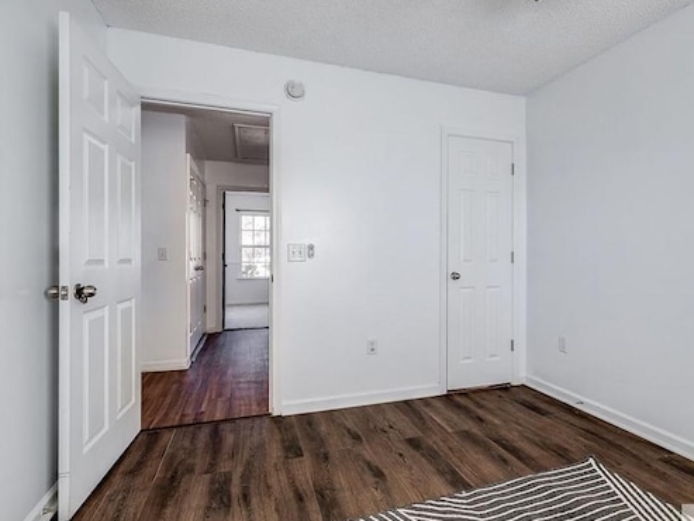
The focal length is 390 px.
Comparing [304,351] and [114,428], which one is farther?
[304,351]

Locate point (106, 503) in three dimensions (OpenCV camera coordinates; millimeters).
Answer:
(-1027, 1047, 1761)

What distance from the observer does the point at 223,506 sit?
1710mm

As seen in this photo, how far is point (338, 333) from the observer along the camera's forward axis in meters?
2.83

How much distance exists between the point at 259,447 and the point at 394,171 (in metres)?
2.05

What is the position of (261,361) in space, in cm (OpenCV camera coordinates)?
(-88, 106, 418)

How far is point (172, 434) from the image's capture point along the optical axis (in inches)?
96.8

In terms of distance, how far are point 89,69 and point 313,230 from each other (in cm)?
146

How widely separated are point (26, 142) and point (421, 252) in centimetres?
232

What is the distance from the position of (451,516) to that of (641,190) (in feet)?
6.93

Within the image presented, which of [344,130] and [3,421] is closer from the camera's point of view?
[3,421]

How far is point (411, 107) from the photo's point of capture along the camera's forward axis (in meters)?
2.99

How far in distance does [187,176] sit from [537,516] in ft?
12.4

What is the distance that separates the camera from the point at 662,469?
1845 mm

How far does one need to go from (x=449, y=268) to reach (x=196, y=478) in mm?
2144

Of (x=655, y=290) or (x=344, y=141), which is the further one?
(x=344, y=141)

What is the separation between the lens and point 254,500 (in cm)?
174

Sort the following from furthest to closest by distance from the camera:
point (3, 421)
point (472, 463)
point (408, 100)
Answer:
point (408, 100) → point (472, 463) → point (3, 421)

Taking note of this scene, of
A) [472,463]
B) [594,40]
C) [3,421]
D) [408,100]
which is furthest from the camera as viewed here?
[408,100]

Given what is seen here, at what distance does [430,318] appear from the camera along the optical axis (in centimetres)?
302

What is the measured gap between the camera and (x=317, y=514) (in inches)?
63.9

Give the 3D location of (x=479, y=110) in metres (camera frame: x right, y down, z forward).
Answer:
(1.09, -1.23, 3.14)

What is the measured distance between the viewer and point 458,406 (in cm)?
278
